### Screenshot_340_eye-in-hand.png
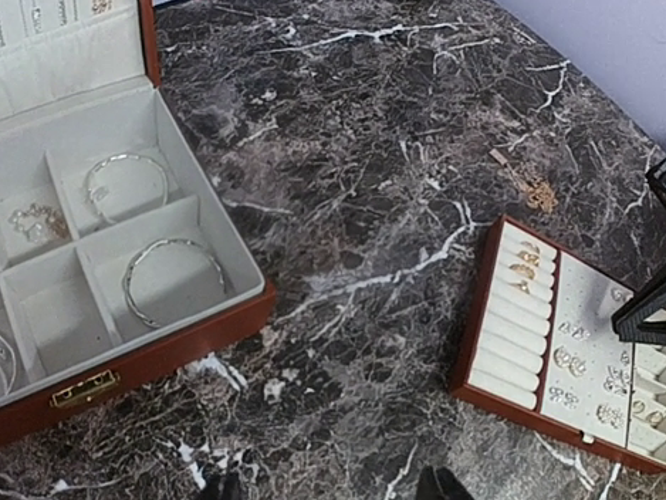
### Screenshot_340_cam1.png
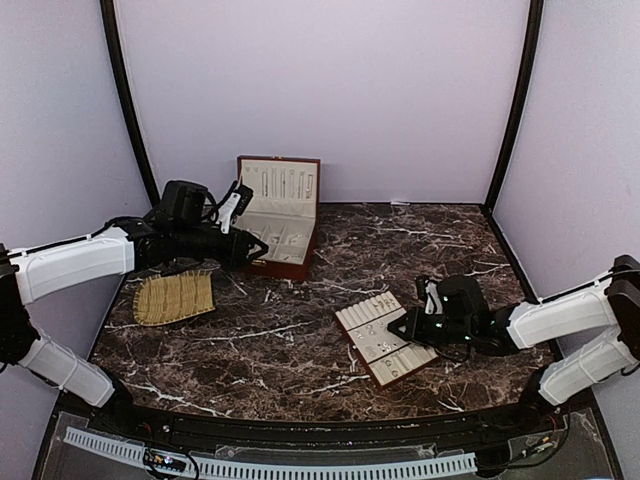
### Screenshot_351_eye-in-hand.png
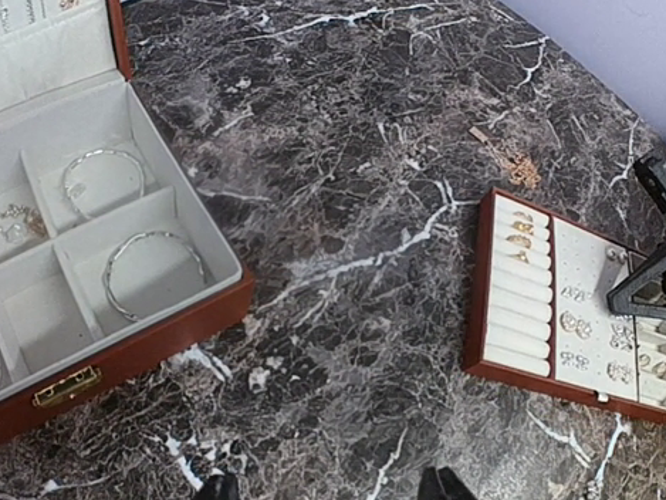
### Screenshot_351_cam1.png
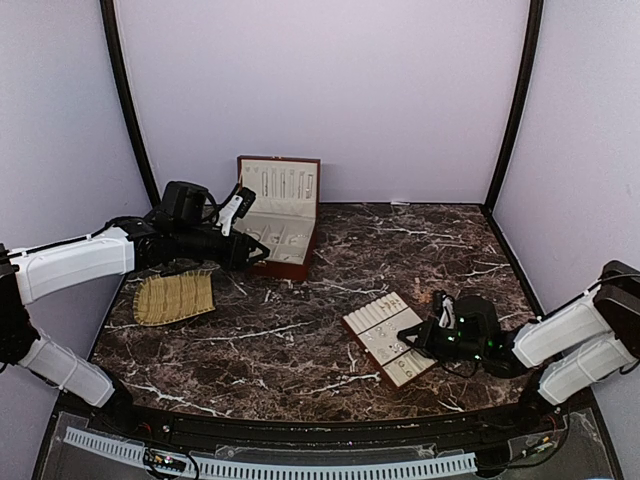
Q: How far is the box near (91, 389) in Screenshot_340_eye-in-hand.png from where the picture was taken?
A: About 0.217 m.
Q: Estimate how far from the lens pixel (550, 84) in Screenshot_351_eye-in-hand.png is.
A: About 0.540 m.
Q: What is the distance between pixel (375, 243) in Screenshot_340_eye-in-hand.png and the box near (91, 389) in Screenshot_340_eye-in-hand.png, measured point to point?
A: About 0.226 m.
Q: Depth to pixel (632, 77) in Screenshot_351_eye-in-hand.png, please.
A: About 0.614 m.
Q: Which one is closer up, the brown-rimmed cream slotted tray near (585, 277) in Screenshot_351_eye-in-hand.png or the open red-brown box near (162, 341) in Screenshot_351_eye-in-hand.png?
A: The open red-brown box.
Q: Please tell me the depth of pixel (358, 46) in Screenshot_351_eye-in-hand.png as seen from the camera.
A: About 0.475 m.
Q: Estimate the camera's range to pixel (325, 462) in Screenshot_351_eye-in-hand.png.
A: About 0.273 m.
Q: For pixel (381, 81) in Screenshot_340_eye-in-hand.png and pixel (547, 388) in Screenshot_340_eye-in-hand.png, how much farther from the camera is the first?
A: About 0.153 m.
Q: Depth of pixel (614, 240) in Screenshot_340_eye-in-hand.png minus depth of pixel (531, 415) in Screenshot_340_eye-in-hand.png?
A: About 0.143 m.
